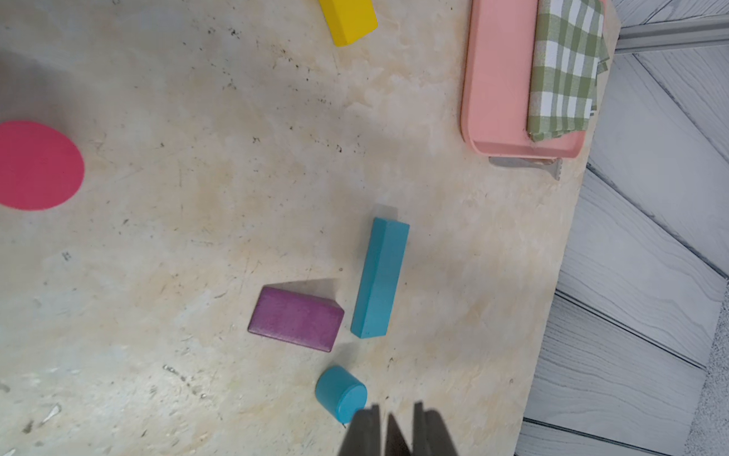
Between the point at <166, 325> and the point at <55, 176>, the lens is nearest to the point at <55, 176>.
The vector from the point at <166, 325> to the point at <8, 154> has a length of 10.9 cm.
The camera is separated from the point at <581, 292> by 62.7 cm.
